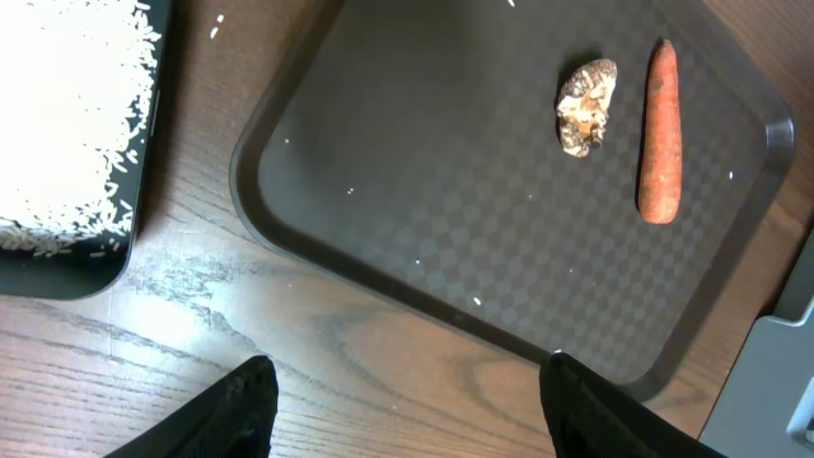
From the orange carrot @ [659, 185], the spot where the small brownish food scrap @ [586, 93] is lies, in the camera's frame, 7 cm to the left, 6 cm up and 4 cm back.
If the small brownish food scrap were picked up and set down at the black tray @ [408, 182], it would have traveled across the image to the left.
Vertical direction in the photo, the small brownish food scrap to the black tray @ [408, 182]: down.
